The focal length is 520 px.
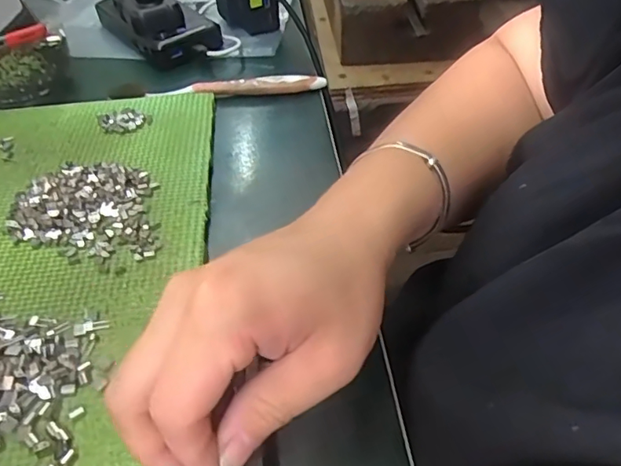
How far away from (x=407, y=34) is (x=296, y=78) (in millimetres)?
122

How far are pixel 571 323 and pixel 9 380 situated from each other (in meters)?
0.24

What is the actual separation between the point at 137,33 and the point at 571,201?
17.77 inches

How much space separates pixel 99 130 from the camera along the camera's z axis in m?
0.40

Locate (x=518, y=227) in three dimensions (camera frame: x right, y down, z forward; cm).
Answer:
(7.4, -0.2, 18.5)

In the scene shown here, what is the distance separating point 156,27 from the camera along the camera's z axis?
1.608 feet

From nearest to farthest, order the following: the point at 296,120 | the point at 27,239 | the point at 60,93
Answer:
the point at 27,239 → the point at 296,120 → the point at 60,93

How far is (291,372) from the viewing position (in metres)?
0.18

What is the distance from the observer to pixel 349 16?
18.05 inches

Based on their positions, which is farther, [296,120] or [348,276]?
[296,120]

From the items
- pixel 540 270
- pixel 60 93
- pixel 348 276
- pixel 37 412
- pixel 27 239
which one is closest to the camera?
pixel 540 270

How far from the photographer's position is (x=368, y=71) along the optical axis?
1.617ft

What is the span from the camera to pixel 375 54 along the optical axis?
49.1cm

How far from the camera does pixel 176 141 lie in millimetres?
387

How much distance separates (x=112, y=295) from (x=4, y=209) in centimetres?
11.9

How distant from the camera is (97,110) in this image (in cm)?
42.6

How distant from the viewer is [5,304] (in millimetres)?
286

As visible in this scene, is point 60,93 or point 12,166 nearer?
point 12,166

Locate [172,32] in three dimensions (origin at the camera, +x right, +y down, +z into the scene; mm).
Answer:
(-131, -190, 487)

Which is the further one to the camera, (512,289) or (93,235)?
(93,235)

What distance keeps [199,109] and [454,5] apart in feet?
0.82

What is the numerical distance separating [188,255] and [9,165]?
178mm

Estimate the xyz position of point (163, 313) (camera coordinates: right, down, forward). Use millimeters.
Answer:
(-51, 28, 180)
